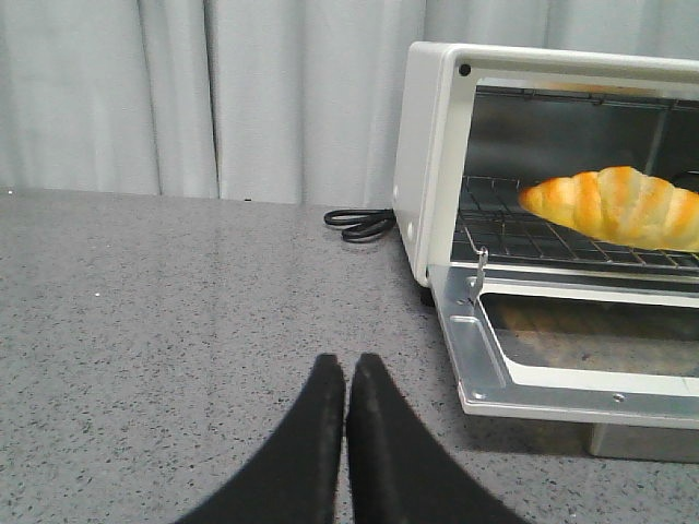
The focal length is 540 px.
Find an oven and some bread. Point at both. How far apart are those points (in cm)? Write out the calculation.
Oven: at (571, 326), depth ≈ 42.8 cm
Bread: at (623, 206), depth ≈ 36.7 cm
Gap across the image ≈ 9.2 cm
Depth gap = 42.8 - 36.7 = 6.1 cm
Total distance = sqrt(gap across the image^2 + depth gap^2) = sqrt(9.2^2 + 6.1^2) = 11.0 cm
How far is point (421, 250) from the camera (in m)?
0.417
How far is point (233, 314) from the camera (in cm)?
41.3
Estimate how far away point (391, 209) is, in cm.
68.8
